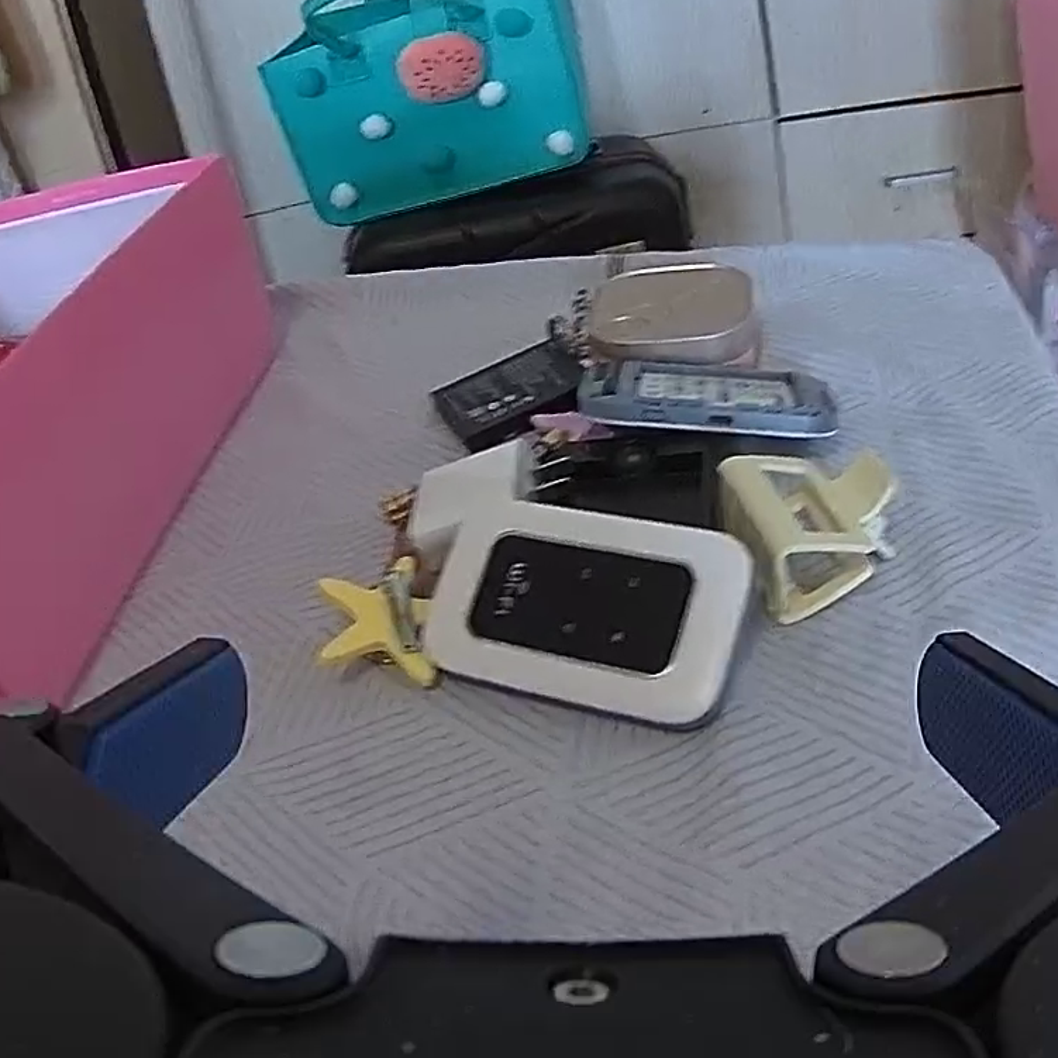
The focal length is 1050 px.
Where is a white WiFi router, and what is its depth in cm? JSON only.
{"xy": [586, 605], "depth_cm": 30.3}
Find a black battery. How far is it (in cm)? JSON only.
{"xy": [489, 399], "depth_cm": 44.9}
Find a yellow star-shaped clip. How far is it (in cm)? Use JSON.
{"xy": [364, 626], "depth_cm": 32.5}
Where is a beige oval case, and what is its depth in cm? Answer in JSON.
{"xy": [678, 302], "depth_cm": 46.0}
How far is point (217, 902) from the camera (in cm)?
6.1
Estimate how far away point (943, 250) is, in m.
0.52
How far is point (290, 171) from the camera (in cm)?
123.6
